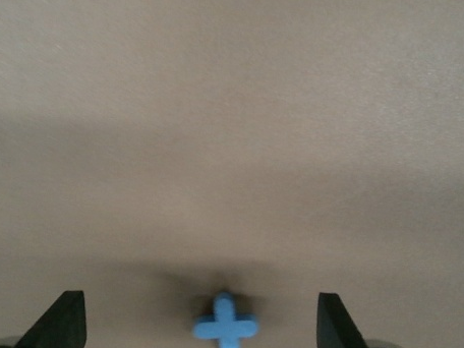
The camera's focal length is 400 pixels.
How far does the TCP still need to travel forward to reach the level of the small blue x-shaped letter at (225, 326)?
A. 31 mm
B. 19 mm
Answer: B.
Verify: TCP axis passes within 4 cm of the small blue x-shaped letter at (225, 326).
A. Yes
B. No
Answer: A.
